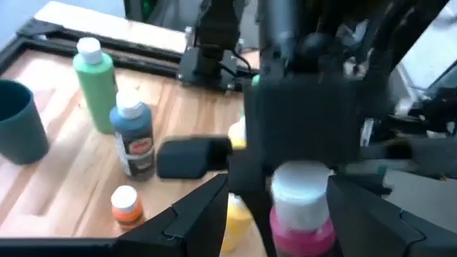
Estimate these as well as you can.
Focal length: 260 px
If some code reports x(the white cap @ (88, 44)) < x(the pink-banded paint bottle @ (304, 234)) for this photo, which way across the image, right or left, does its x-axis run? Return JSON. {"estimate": "right"}
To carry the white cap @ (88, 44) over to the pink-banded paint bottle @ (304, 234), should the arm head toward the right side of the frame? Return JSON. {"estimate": "yes"}
